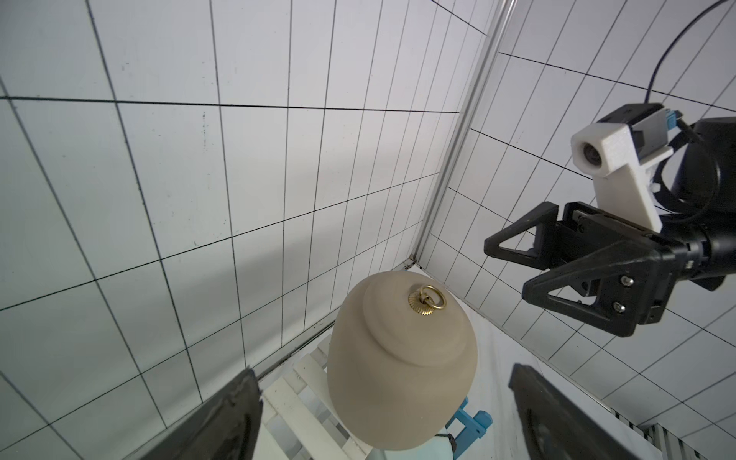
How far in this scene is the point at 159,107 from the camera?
8.51 inches

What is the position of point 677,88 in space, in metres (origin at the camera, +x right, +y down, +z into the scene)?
(0.509, -0.231, 0.440)

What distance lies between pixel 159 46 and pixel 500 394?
2.482ft

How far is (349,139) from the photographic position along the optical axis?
1.398ft

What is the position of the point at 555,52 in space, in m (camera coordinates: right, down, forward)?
(0.357, -0.343, 0.527)

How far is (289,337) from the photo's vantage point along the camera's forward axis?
57.3cm

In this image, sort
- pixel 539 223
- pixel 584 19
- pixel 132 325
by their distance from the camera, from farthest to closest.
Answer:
pixel 584 19 > pixel 132 325 > pixel 539 223

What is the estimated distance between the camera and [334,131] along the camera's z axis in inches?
15.38

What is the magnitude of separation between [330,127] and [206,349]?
1.191 ft

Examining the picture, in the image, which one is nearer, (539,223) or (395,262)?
(539,223)

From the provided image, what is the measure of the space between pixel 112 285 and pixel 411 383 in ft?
0.99

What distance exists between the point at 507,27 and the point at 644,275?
1.999 feet

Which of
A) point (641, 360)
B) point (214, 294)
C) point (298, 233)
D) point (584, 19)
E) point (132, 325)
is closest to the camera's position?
point (132, 325)

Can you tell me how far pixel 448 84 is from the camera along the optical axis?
0.56 meters

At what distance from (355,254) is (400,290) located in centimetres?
42.1

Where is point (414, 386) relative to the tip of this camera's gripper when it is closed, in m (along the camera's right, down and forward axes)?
(0.023, 0.047, 0.077)

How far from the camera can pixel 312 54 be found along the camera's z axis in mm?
301

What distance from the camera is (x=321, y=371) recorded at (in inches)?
9.89

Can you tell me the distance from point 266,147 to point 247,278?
0.19 m

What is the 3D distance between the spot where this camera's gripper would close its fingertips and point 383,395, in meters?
0.10

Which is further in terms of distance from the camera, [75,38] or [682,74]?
[682,74]

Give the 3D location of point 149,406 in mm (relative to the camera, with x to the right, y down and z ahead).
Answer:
(-320, 227, 355)

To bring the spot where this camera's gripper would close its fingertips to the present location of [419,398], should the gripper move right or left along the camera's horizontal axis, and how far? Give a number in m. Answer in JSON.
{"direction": "right", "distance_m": 0.026}

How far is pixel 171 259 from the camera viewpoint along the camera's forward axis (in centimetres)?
28.4

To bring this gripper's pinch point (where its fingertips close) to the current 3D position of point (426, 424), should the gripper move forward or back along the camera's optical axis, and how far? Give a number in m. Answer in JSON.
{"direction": "forward", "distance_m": 0.089}

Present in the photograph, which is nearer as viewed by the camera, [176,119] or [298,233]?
[176,119]

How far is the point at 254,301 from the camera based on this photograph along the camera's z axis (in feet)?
1.38
